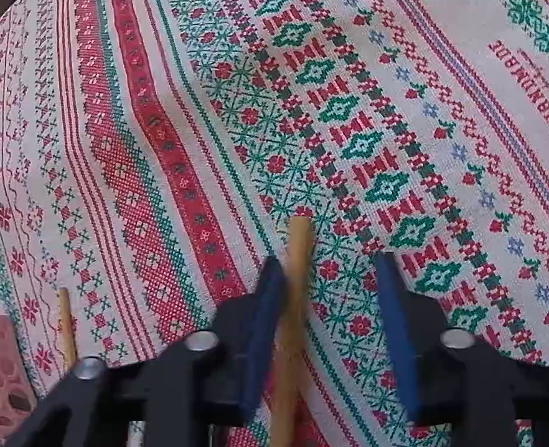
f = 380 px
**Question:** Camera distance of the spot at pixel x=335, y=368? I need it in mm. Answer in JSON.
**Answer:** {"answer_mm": 126}

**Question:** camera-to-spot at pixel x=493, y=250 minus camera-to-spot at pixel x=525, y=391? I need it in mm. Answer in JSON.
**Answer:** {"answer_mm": 49}

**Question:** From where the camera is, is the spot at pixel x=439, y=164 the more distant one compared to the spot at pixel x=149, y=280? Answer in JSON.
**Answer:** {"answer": false}

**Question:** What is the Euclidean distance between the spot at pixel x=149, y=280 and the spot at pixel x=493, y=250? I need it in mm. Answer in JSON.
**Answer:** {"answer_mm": 132}

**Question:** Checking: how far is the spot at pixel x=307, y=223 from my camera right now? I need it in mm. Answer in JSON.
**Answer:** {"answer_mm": 136}

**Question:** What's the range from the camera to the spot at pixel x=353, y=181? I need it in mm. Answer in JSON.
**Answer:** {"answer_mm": 133}

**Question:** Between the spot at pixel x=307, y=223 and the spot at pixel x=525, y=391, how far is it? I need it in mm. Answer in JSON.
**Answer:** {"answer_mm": 91}

